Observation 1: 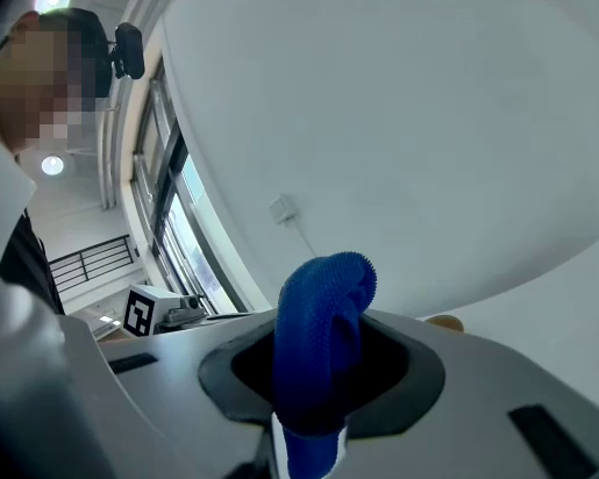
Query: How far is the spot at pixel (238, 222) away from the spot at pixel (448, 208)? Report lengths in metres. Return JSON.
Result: {"estimate_m": 0.802}
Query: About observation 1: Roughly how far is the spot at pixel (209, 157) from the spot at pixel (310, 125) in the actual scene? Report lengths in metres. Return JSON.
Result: {"estimate_m": 0.591}
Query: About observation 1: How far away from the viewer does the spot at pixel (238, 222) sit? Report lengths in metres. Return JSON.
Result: {"estimate_m": 0.807}
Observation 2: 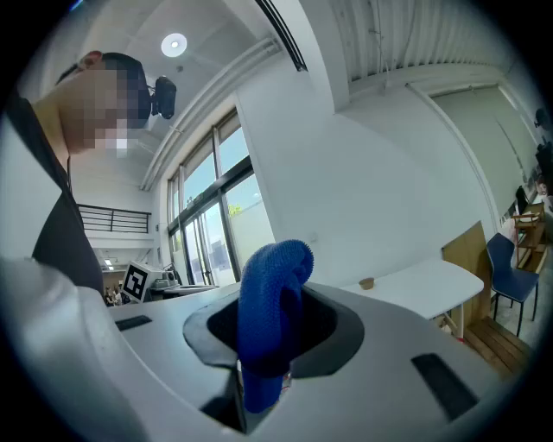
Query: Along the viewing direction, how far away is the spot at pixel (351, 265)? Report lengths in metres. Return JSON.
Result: {"estimate_m": 1.002}
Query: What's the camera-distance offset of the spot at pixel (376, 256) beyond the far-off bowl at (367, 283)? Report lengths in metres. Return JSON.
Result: {"estimate_m": 0.177}
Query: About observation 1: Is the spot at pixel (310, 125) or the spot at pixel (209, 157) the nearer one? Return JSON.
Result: {"estimate": "spot at pixel (310, 125)"}
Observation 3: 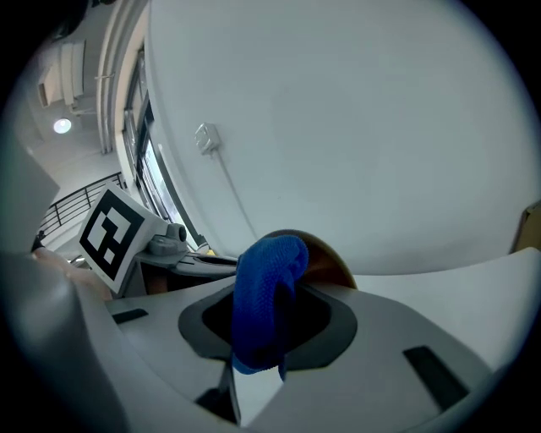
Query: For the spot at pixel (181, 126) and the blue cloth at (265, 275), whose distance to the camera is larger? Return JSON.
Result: {"estimate": "spot at pixel (181, 126)"}
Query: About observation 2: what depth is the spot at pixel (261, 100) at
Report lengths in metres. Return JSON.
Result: {"estimate_m": 1.663}
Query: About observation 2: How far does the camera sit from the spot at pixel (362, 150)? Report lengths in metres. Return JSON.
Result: {"estimate_m": 1.019}
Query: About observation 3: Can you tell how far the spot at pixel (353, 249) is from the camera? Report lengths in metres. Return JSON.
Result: {"estimate_m": 0.324}
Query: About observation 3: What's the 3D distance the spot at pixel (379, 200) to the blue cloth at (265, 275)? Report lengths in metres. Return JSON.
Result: {"estimate_m": 0.319}
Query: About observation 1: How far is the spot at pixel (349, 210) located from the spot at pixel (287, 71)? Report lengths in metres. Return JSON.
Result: {"estimate_m": 0.531}
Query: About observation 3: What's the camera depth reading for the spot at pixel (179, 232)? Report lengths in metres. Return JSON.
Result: {"estimate_m": 0.129}
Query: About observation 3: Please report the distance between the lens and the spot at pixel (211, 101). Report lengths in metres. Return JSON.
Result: {"estimate_m": 0.328}
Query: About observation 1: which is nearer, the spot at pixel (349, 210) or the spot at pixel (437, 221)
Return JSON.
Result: {"estimate": "spot at pixel (437, 221)"}
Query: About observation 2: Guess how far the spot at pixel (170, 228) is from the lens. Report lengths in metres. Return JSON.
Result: {"estimate_m": 3.096}
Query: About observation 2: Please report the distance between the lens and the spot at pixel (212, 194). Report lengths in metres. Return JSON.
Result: {"estimate_m": 2.274}
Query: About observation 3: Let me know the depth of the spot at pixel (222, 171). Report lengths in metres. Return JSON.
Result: {"estimate_m": 0.433}
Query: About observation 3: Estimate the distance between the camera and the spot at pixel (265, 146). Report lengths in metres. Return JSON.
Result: {"estimate_m": 0.325}
